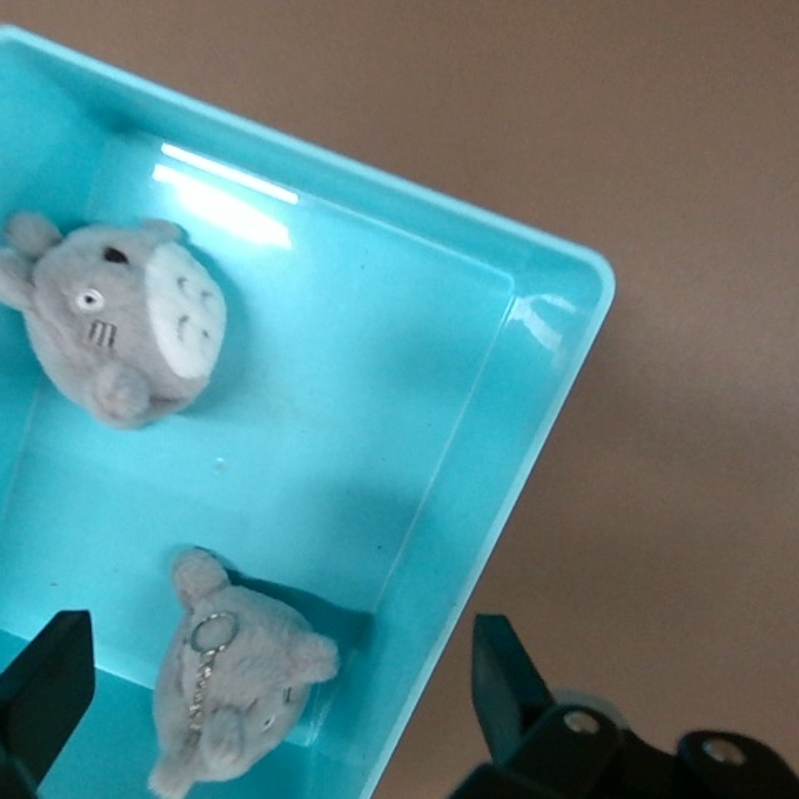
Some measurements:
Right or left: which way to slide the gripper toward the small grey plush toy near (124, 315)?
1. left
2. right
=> 1
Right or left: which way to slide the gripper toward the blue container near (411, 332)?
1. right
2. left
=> 1
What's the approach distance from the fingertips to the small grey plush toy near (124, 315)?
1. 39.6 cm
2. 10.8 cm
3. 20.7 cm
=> 2
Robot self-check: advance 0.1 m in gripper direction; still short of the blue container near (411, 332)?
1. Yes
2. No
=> 1
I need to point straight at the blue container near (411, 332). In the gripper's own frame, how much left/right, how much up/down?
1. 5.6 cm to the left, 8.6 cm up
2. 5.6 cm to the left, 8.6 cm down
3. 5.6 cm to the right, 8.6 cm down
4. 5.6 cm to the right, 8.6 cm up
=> 4
